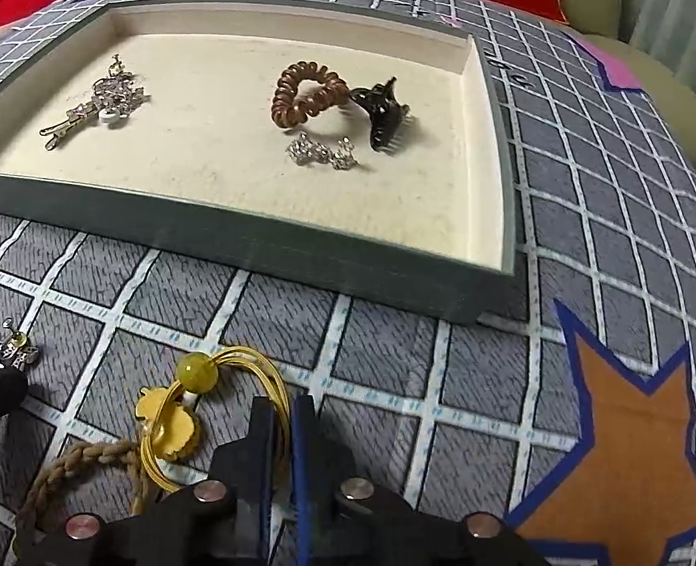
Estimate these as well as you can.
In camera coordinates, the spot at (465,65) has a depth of 25.7 cm.
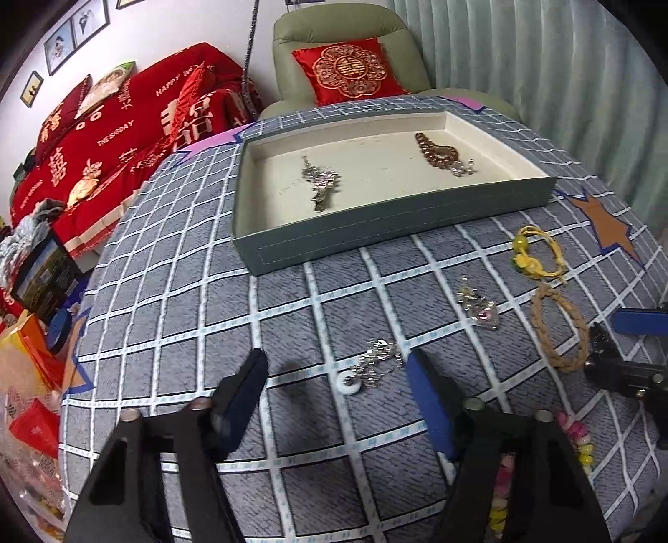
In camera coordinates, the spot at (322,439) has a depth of 10.6 cm.
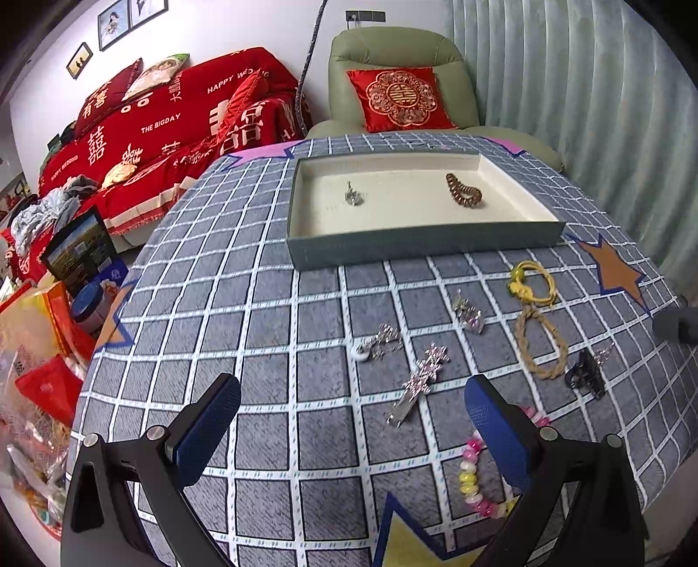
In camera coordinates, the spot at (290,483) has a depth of 12.0 cm.
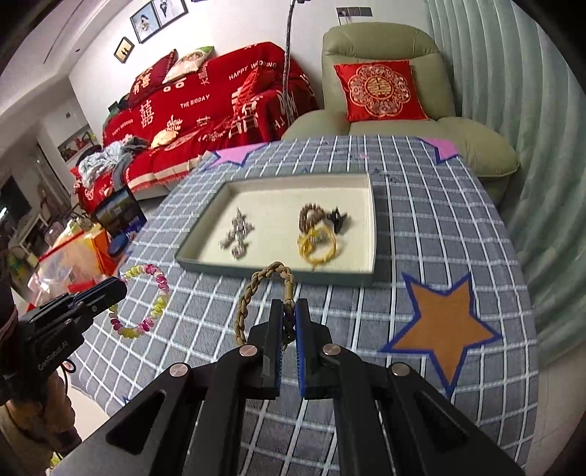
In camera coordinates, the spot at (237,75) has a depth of 126.0 cm.
